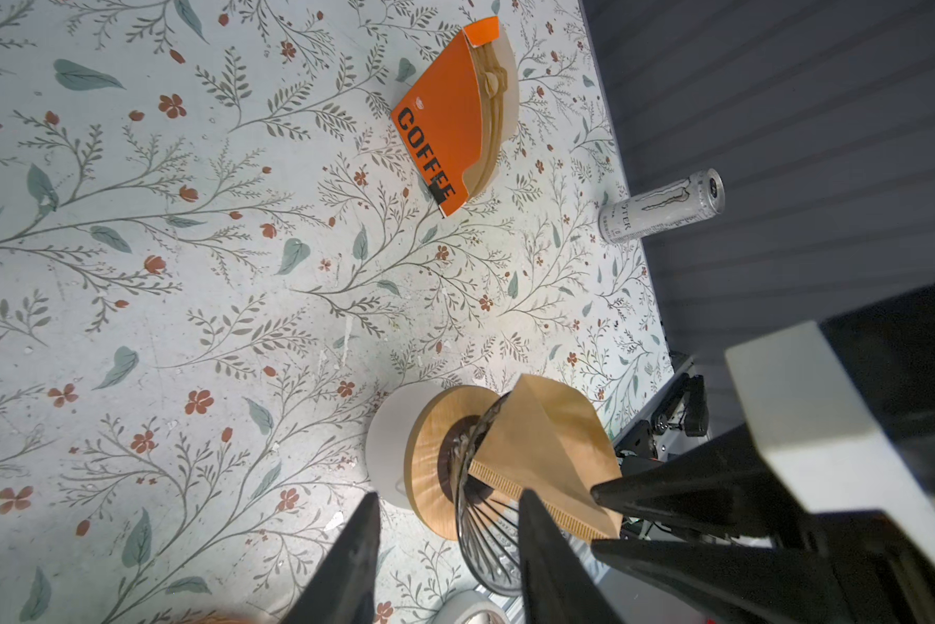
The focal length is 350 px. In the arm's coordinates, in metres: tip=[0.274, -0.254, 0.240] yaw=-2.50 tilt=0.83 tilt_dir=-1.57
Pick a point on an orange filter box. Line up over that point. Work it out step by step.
Orange filter box: pixel (445, 120)
Going straight down, the gripper lands at: (286, 421)
Gap right in the picture ≈ 0.104 m
Gap up in the picture ≈ 0.243 m
Picture right, in the arm's axes = (cos(yaw), sin(yaw)) = (cos(-2.50), sin(-2.50)) = (-0.801, -0.598)
Picture up, in the arm's axes = (-sin(yaw), cos(yaw)) = (0.598, -0.801)
Move = gap right * picture right + gap up * picture up = 0.104 * (-0.801, -0.598) + 0.243 * (0.598, -0.801) = (0.062, -0.257) m
Goal = tip + move = (0.274, -0.254) + (0.062, -0.257) = (0.336, -0.511) m
Distance to move = sqrt(0.062^2 + (-0.257)^2) = 0.264 m
Already lined up (within 0.02 m)? 0.264 >= 0.02, so no
